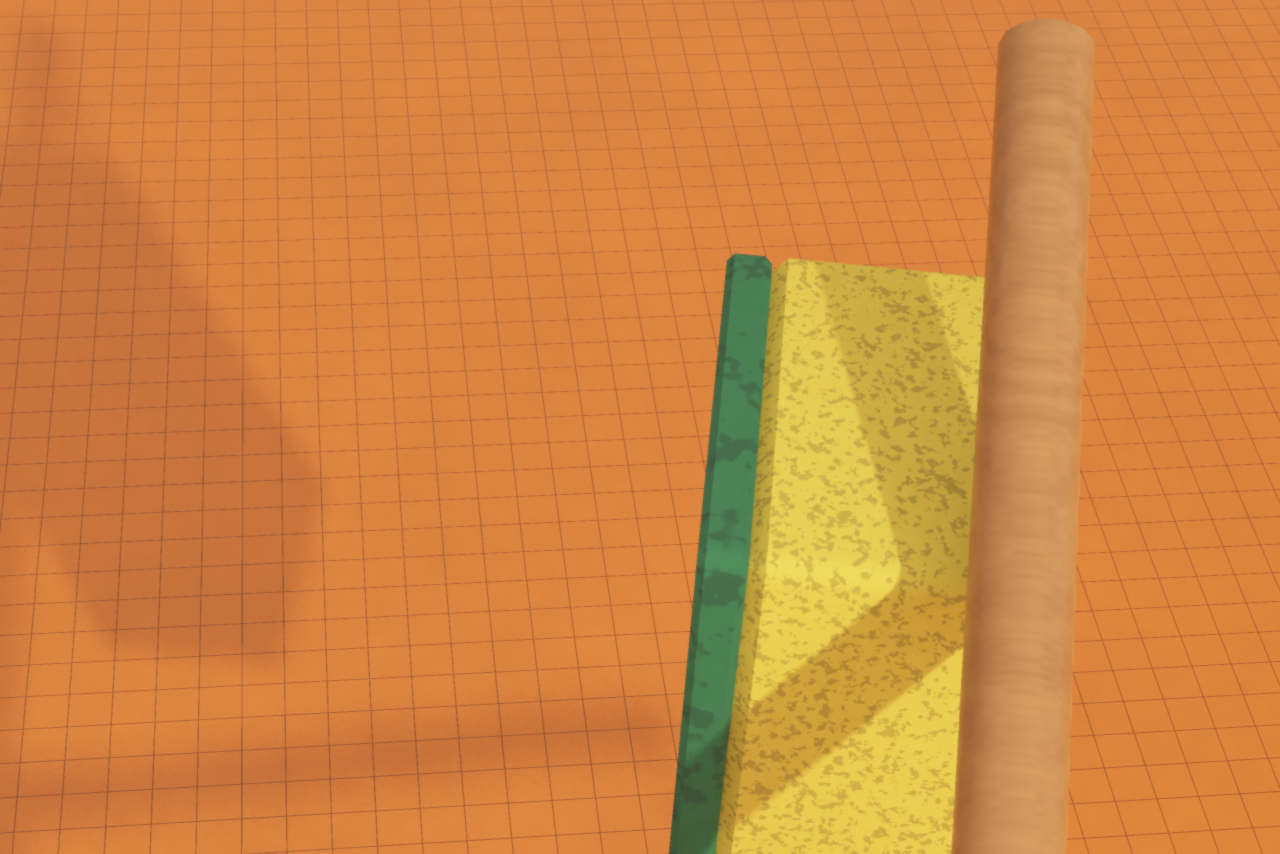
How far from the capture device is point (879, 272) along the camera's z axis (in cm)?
32.0

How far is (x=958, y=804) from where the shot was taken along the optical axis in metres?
0.257

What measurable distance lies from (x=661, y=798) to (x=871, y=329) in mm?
279

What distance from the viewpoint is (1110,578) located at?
63.3cm

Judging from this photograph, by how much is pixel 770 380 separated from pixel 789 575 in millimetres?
33

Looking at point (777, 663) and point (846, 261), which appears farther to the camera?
point (846, 261)

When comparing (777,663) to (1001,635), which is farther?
(777,663)

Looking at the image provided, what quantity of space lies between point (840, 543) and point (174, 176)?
492 mm

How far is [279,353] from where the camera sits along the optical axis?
2.234ft

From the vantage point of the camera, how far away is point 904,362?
307mm

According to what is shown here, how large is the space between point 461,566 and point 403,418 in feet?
0.190

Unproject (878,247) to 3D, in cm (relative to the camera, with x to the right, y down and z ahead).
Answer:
(7.1, -5.3, 73.0)

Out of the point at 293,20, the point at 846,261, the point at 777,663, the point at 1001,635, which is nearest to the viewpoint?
the point at 1001,635

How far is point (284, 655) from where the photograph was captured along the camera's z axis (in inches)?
23.55

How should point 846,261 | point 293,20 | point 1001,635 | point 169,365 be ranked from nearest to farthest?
1. point 1001,635
2. point 169,365
3. point 846,261
4. point 293,20

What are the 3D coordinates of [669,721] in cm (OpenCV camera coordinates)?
(0.7, 7.1, 58.9)

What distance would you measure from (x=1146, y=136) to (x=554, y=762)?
0.321 m

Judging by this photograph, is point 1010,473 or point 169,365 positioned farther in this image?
point 169,365

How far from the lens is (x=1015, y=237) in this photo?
0.286m

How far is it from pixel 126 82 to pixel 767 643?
1.749 ft

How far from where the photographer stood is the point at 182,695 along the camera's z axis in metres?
0.587

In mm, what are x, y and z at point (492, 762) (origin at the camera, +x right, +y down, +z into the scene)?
(-35, 79, 577)

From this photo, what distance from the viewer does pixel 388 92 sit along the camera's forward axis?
2.546 feet
